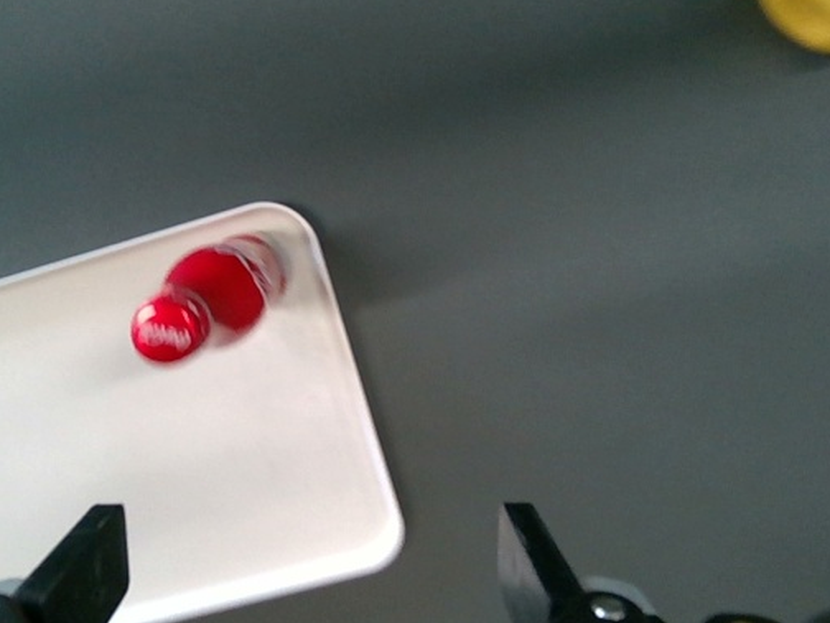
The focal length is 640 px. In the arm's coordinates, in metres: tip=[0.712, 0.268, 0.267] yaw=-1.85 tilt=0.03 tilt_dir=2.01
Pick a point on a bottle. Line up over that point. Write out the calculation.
Bottle: pixel (208, 299)
Going straight down, the gripper lands at: (341, 318)
Gap right in the picture ≈ -0.051 m
Gap up in the picture ≈ 0.036 m
Picture right, in the arm's axes = (cos(yaw), sin(yaw)) = (cos(-1.85), sin(-1.85)) = (-0.276, -0.961)
Picture up, in the arm's axes = (-sin(yaw), cos(yaw)) = (0.961, -0.276)
Move = gap right × picture right + gap up × picture up = -0.051 × (-0.276, -0.961) + 0.036 × (0.961, -0.276) = (0.049, 0.039) m
Goal = tip + move = (0.712, 0.268) + (0.049, 0.039) = (0.761, 0.307) m
Length of the move = √(0.049² + 0.039²) = 0.063 m
Lined up to begin with (within 0.02 m)? 0.063 ≥ 0.02, so no
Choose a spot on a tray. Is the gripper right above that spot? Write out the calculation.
Tray: pixel (61, 445)
Going straight down, the gripper lands at: (341, 318)
Gap right in the picture ≈ -0.199 m
Gap up in the picture ≈ -0.087 m
Picture right, in the arm's axes = (cos(yaw), sin(yaw)) = (cos(-1.85), sin(-1.85)) = (-0.276, -0.961)
Picture up, in the arm's axes = (-sin(yaw), cos(yaw)) = (0.961, -0.276)
Move = gap right × picture right + gap up × picture up = -0.199 × (-0.276, -0.961) + (-0.087) × (0.961, -0.276) = (-0.029, 0.215) m
Goal = tip + move = (0.712, 0.268) + (-0.029, 0.215) = (0.683, 0.483) m
Length of the move = √((-0.029)² + 0.215²) = 0.217 m
Lined up (within 0.02 m)? 0.217 ≥ 0.02, so no
